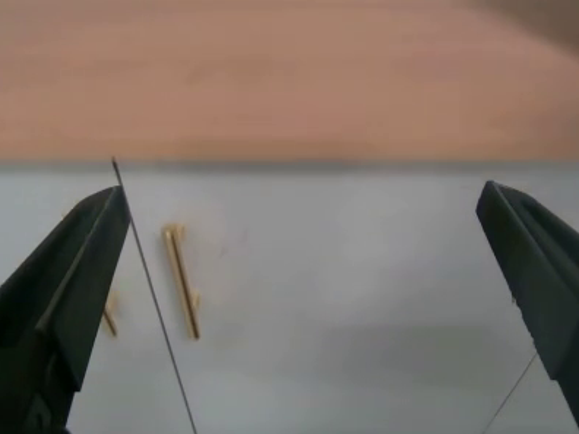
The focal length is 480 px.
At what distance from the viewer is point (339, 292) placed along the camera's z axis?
45.3 cm

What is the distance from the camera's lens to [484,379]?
595 millimetres

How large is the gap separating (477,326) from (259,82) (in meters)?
0.341

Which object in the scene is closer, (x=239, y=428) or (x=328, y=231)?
(x=328, y=231)

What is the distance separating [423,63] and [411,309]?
0.234 m

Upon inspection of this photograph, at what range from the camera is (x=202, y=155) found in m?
0.316

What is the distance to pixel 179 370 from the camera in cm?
56.6

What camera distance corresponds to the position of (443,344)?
1.734 ft

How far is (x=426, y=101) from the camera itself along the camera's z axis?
1.155 feet

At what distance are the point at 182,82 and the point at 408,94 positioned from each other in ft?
0.574

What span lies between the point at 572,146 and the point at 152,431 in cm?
67.9

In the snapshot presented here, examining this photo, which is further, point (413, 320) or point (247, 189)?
point (413, 320)

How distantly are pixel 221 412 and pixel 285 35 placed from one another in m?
0.510

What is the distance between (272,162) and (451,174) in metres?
0.127

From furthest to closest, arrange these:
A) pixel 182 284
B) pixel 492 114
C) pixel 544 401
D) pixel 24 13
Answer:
1. pixel 544 401
2. pixel 24 13
3. pixel 182 284
4. pixel 492 114

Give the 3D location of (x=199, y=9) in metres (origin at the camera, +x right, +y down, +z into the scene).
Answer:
(-0.097, -0.221, 0.499)

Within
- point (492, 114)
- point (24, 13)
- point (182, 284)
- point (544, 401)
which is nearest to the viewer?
point (492, 114)

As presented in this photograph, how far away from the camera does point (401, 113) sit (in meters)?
0.339

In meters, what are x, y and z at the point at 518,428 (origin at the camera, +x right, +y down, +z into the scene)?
(0.353, 0.328, 0.732)

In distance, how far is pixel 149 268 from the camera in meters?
0.418

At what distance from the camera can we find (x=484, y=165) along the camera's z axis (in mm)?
337

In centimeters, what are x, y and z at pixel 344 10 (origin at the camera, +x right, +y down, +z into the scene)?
(5.7, -21.8, 50.1)

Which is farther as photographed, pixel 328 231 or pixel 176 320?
pixel 176 320
